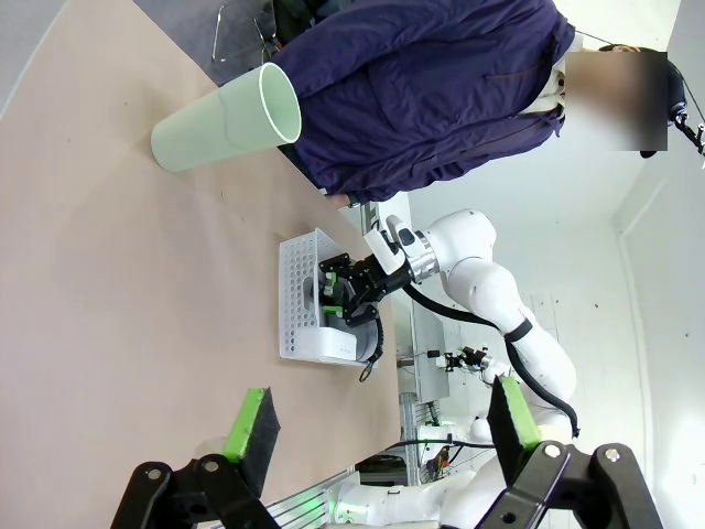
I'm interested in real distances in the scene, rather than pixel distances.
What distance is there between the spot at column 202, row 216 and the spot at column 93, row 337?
225 millimetres
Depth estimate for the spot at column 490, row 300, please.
610 millimetres
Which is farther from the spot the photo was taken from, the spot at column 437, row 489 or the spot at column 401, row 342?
the spot at column 401, row 342
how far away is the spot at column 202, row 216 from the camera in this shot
476 millimetres
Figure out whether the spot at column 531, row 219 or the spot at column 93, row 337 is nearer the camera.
the spot at column 93, row 337
